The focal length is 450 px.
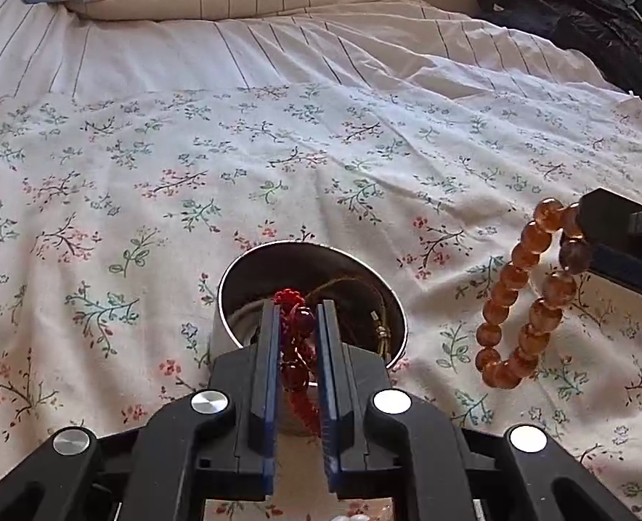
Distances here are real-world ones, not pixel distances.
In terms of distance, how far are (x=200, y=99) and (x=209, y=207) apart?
0.246 metres

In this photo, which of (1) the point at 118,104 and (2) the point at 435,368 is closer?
(2) the point at 435,368

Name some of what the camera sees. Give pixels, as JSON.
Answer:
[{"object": "red beaded strand", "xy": [295, 369]}]

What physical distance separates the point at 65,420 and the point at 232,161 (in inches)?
10.42

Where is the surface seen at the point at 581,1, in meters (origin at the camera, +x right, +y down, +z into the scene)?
(0.641, -0.586, 0.803)

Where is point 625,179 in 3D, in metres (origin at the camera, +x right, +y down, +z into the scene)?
(0.396, -0.089, 0.474)

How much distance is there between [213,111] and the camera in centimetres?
47.6

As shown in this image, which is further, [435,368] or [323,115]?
[323,115]

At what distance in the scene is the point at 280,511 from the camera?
180 mm

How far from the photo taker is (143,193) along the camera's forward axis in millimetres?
329

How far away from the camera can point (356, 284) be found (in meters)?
0.263

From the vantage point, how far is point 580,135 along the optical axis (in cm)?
55.6

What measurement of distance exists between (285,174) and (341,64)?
382 millimetres

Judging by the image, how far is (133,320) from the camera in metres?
0.242

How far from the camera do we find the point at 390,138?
17.88 inches

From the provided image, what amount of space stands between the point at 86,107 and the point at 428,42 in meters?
0.603

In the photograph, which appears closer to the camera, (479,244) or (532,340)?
(532,340)

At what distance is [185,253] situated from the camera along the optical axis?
0.934 feet
